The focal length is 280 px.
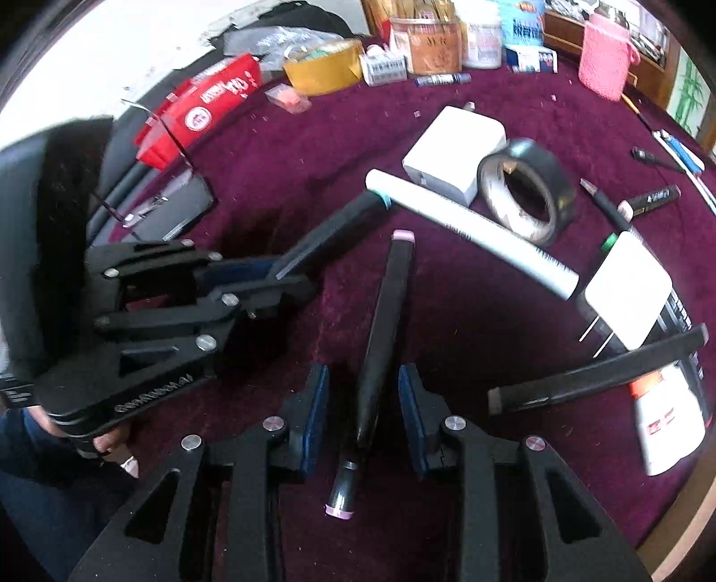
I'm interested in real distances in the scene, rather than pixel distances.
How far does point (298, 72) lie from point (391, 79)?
115 mm

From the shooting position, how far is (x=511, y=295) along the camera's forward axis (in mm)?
131

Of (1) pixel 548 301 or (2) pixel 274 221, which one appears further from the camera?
(2) pixel 274 221

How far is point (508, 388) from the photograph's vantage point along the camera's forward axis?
10.3 cm

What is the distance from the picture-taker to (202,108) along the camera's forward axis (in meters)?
0.527

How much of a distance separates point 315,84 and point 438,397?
0.355 meters

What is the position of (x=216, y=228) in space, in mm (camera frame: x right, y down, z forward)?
(-119, -62, 200)

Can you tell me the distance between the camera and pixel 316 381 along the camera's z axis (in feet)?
0.340

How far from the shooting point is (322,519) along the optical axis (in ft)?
0.347

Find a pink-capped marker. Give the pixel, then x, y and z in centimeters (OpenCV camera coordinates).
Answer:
(381,340), at (1.0, 1.7, 12.2)

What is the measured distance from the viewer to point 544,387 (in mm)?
95

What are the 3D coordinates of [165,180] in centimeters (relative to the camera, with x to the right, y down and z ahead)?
(-25.9, -16.3, 27.2)

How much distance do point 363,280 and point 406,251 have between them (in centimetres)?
2.9

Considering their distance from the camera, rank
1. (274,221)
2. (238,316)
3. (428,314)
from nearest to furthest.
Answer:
(238,316)
(428,314)
(274,221)

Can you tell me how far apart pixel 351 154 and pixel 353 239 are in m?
0.089

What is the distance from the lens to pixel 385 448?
0.116m

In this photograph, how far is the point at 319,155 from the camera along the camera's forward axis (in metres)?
0.208

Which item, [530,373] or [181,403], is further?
[181,403]
